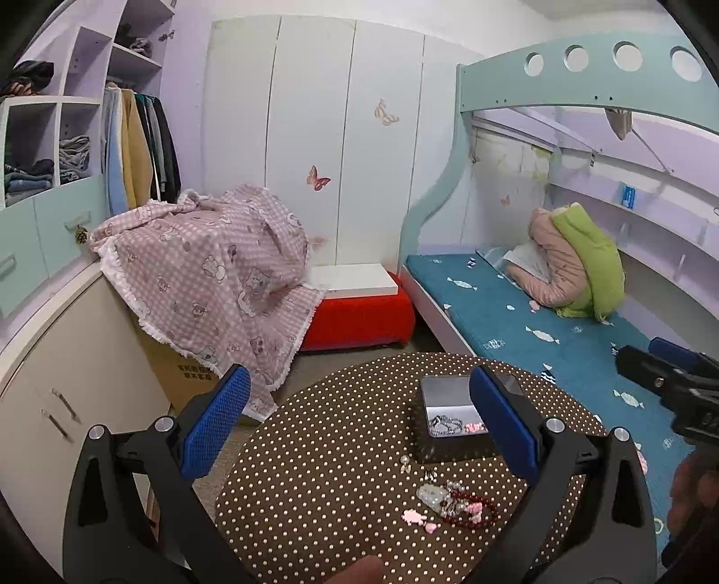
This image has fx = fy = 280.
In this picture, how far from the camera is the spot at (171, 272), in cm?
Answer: 65.5 cm
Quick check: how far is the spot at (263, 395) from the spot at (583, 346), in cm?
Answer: 133.2 cm
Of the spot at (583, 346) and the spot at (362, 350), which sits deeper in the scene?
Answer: The spot at (362, 350)
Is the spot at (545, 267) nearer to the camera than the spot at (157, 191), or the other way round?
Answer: The spot at (157, 191)
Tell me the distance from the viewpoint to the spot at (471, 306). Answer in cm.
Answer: 116.9 cm
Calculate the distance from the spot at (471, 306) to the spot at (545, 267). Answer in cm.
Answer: 52.4 cm
